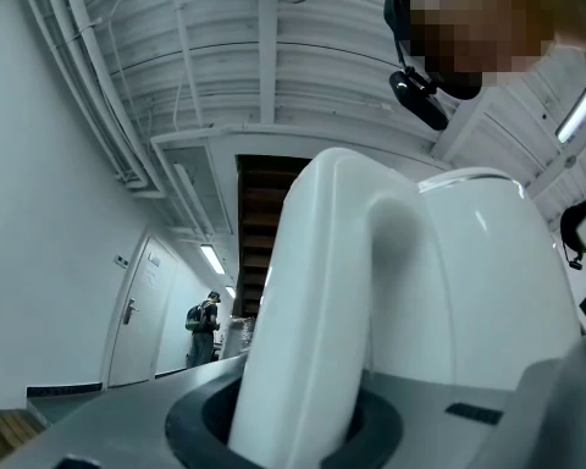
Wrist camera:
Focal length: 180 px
Of the spot at pixel (221, 219) and the spot at pixel (221, 108), nearest the camera position is the spot at pixel (221, 108).
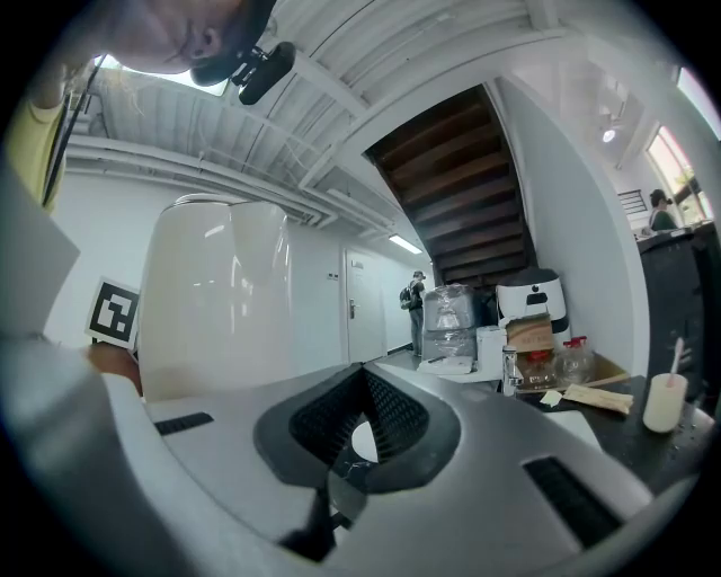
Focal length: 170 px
Of the spot at pixel (483, 230) and the spot at pixel (399, 358), nearest the camera position is the spot at pixel (483, 230).
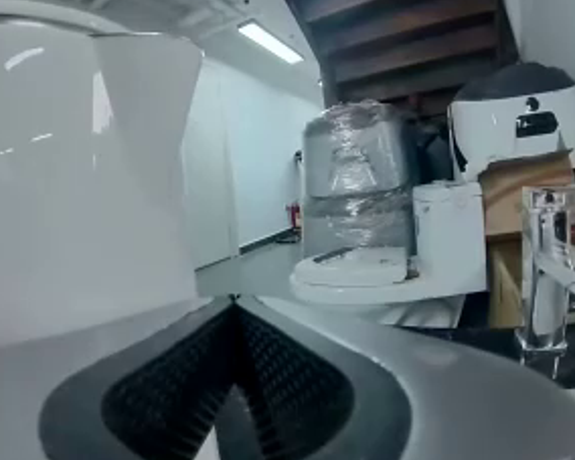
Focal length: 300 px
Of the spot at pixel (292, 213) and the spot at pixel (169, 17), nearest the camera position is the spot at pixel (169, 17).
